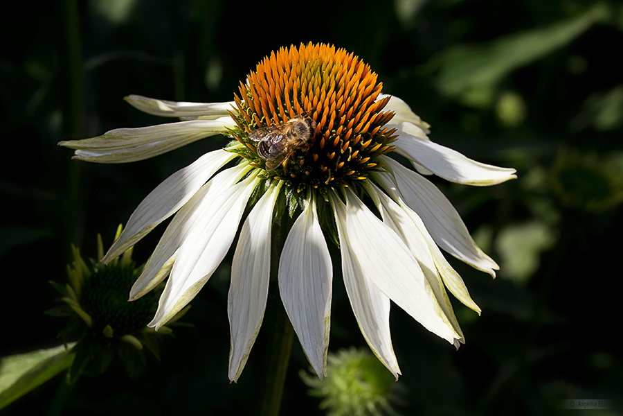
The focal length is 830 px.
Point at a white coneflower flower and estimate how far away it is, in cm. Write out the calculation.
Position in the image: (309, 196)
Opposite edges: (64, 144), (496, 265)
Span in pixels = sqrt((496 - 64)^2 + (265 - 144)^2) = 449 px
True span ≈ 9.0 cm
Distance = focal length * true span / span in pixels = 830 * 9.0 / 449 = 16.6 cm
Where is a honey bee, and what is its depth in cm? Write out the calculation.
Position in the image: (283, 139)
Opposite edges: (257, 154), (315, 121)
Span in pixels = sqrt((315 - 257)^2 + (154 - 121)^2) = 67 px
True span ≈ 1.3 cm
Distance = focal length * true span / span in pixels = 830 * 1.3 / 67 = 16.1 cm
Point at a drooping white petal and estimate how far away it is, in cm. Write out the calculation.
Position in the image: (250, 280)
Opposite edges: (234, 380), (270, 187)
Span in pixels = sqrt((270 - 234)^2 + (380 - 187)^2) = 196 px
True span ≈ 3.6 cm
Distance = focal length * true span / span in pixels = 830 * 3.6 / 196 = 15.2 cm
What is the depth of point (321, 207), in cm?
16.9
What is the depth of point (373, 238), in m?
0.162
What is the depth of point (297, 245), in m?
0.158
